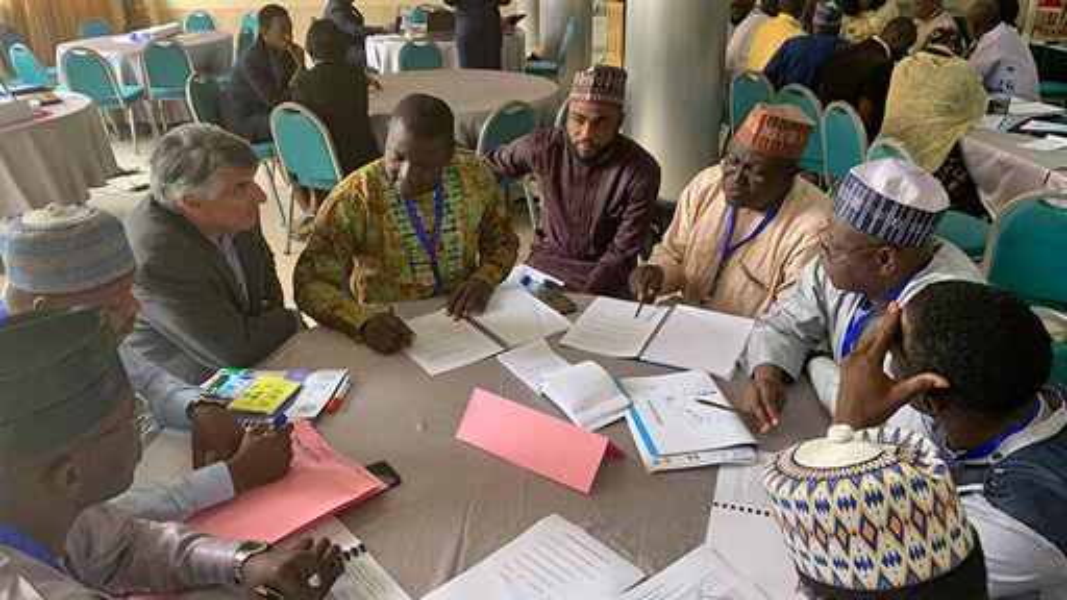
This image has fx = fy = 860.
Query: Set the gripper width for the blue and white cap located at [890, 203]: how wide is it?
Options: 0.06 metres | 0.21 metres | 0.03 metres | 0.11 metres
Result: 0.21 metres
Query: Estimate the camera's range to the spiral notebook located at [482, 332].
Options: 1.91 metres | 0.88 metres | 0.40 metres
Result: 1.91 metres
Query: Next: the blue lanyard located at [426, 238] or the blue and white cap located at [890, 203], which is closer to the camera?
Options: the blue lanyard | the blue and white cap
Result: the blue and white cap
Query: Estimate the camera's range to the open notebook located at [661, 334].
Options: 2.79 metres | 1.89 metres
Result: 1.89 metres
Query: Using depth, how far is the blue and white cap located at [890, 203] from the spiral notebook located at [482, 332]?
Options: 0.88 metres | 1.67 metres | 6.06 metres | 3.18 metres
Result: 0.88 metres
